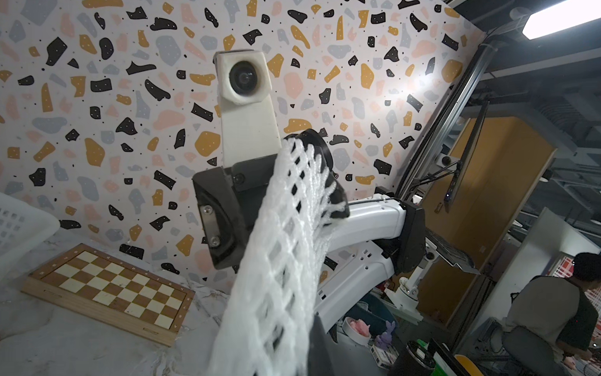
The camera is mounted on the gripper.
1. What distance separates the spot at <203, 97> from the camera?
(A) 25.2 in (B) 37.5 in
A
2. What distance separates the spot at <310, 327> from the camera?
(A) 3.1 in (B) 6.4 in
A
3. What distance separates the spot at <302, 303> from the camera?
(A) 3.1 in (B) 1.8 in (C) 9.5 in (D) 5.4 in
A
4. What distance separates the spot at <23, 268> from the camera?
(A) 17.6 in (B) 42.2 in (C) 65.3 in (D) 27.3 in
A
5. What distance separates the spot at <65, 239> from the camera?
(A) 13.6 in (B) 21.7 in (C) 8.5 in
B
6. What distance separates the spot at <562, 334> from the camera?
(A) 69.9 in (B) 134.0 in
A
